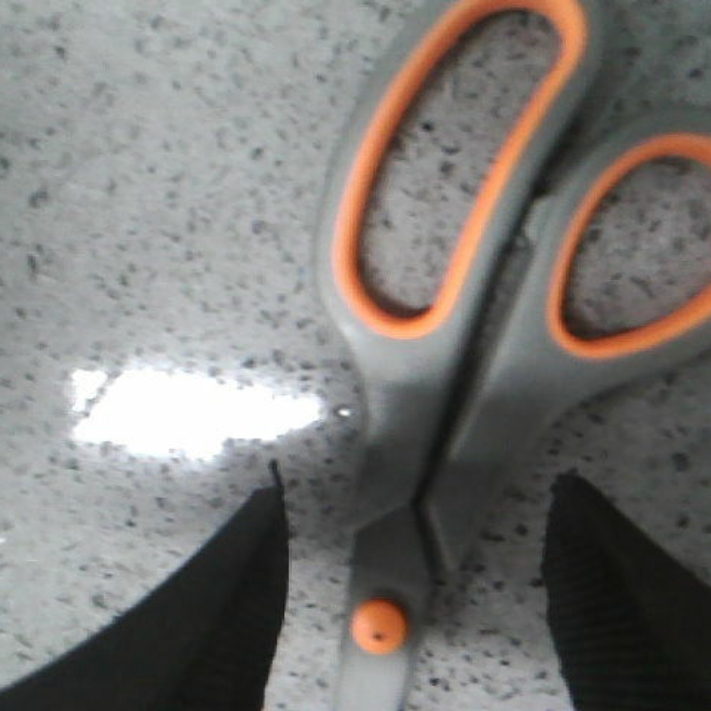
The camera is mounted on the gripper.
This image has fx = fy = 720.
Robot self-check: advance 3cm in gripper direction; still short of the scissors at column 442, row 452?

No.

